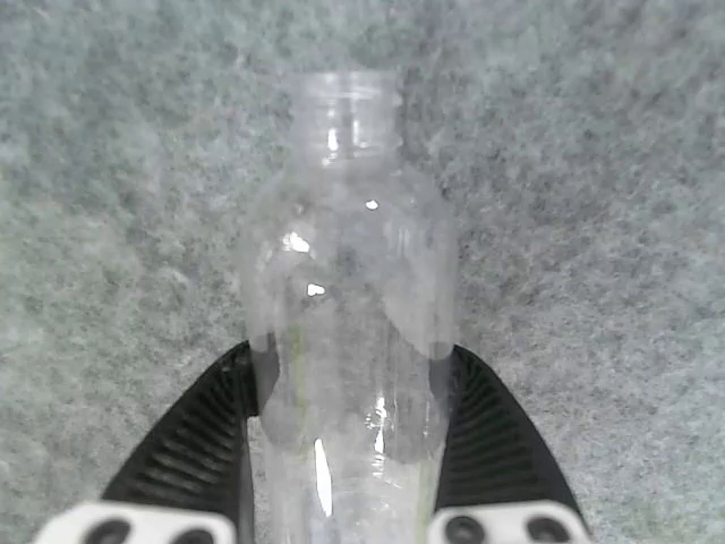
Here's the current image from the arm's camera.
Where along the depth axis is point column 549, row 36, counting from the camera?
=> 10 centimeters
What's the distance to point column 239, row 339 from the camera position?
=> 13 centimeters
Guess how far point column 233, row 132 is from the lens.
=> 11 centimeters
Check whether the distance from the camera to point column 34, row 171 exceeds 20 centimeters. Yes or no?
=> no
